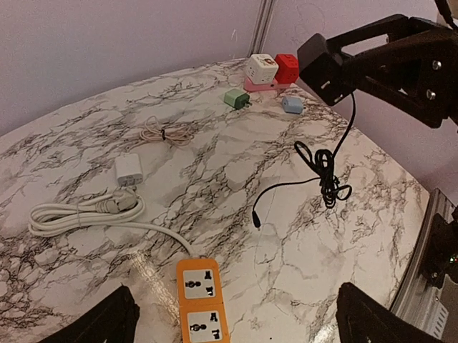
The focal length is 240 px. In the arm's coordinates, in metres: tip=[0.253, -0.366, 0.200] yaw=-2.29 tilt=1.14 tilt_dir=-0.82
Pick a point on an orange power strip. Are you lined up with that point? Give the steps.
Orange power strip: pixel (204, 323)
Spot straight below the gripper: (204, 328)
Offset right in the image ≈ -0.001 m
Offset up in the image ≈ 0.006 m
Image right, in the arm's axes = (cos(yaw), sin(yaw)) = (cos(-2.29), sin(-2.29)) = (-0.659, -0.752)
Image up, in the arm's axes = (-sin(yaw), cos(yaw)) = (0.752, -0.659)
Move = offset right · image right + offset up · image up = -0.001 · (-0.659, -0.752) + 0.006 · (0.752, -0.659) = (0.005, -0.003) m
Target = tip + move = (0.253, -0.366) + (0.005, -0.003) = (0.258, -0.369) m
Length of the move = √(0.005² + (-0.003)²) = 0.006 m
Lined up (within 0.02 m)? 0.006 < 0.02, so yes
